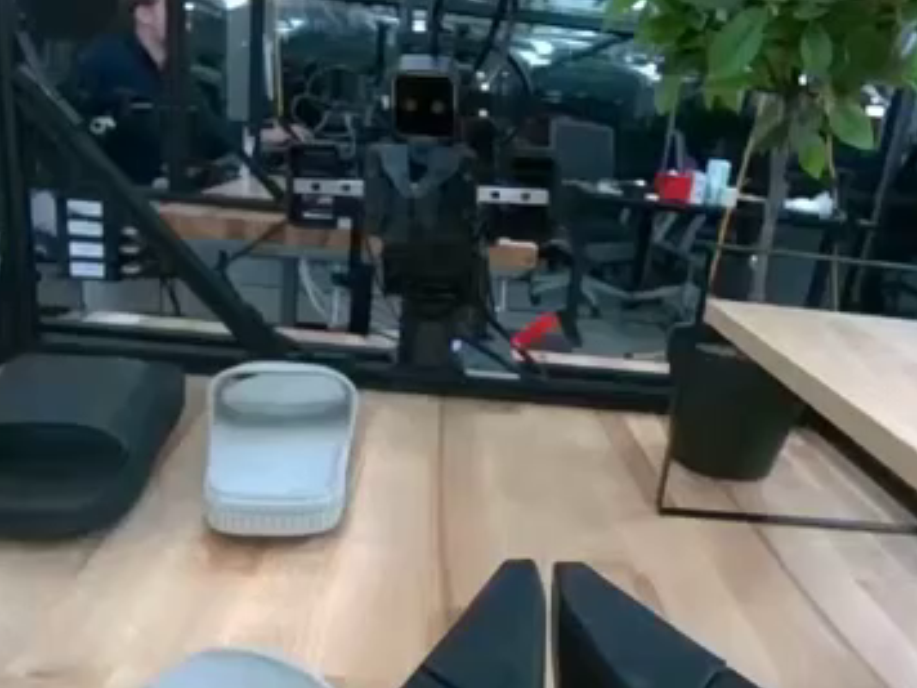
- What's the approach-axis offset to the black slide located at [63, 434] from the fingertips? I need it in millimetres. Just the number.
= 353
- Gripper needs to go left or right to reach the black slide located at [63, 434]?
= left
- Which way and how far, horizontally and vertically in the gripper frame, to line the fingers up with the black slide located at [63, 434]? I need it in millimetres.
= 252 to the left, 103 down
